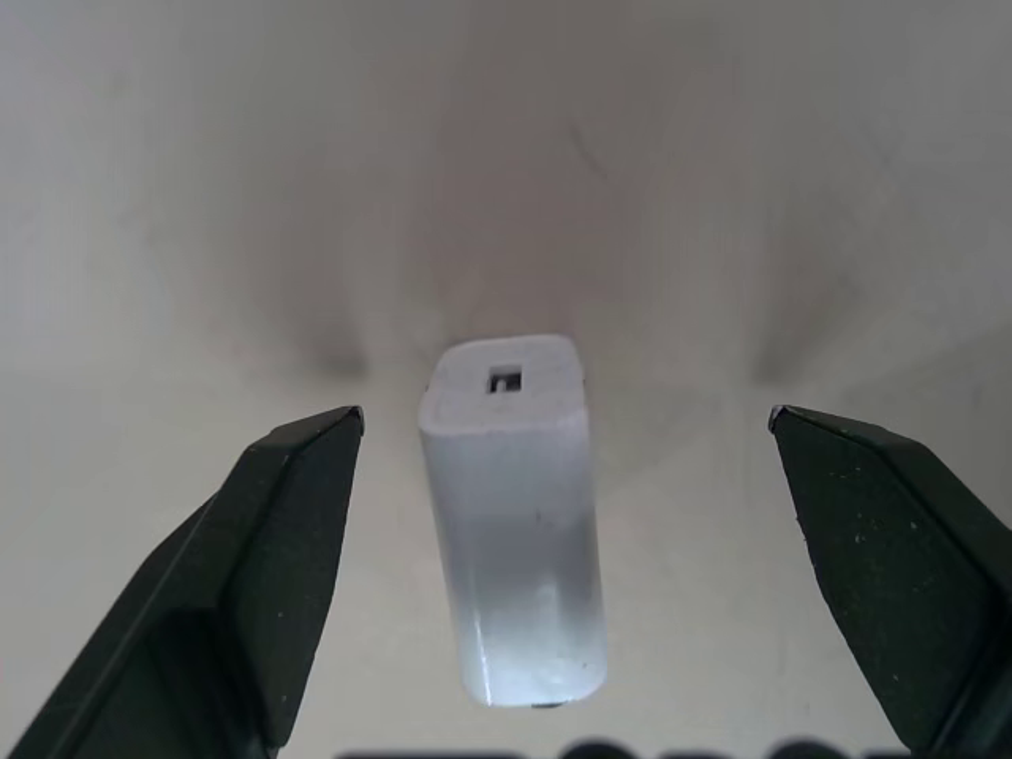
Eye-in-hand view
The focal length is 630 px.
### Estimate the actual length of the white charger.
a. 98 mm
b. 64 mm
c. 150 mm
d. 42 mm
b.

### Edge to edge, how wide is the white charger?
a. 76 mm
b. 14 mm
c. 25 mm
d. 44 mm
c.

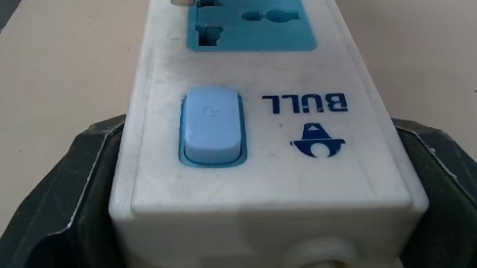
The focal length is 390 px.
### Edge to edge, how wide is the switch, in millimetres?
11 mm.

